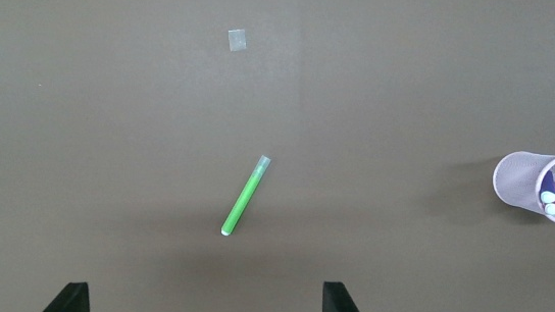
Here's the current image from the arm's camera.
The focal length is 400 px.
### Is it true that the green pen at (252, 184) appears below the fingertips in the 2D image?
no

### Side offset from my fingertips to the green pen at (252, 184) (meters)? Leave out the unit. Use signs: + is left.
-0.040

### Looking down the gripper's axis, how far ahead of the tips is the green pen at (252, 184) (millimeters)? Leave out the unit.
412

